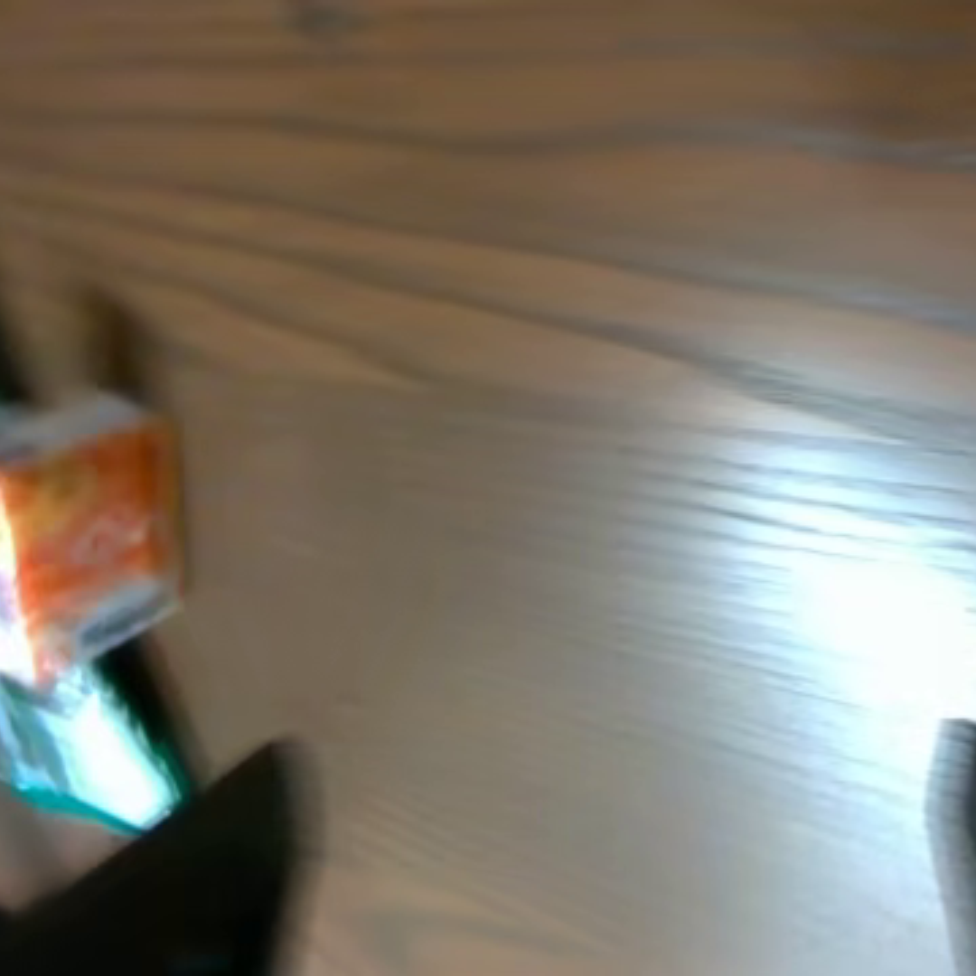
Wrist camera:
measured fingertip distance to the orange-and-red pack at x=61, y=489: 206 millimetres
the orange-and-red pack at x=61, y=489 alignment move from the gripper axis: 148 millimetres to the left, 28 millimetres down
